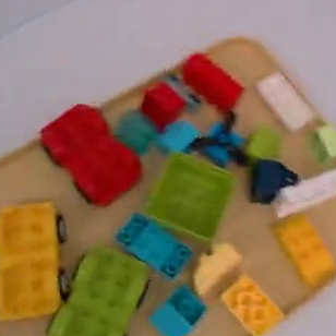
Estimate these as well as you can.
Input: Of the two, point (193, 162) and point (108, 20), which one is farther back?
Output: point (108, 20)
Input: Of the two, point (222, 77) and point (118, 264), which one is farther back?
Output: point (222, 77)
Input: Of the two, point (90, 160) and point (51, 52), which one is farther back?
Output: point (51, 52)
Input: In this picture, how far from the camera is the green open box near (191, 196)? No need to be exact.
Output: 39cm
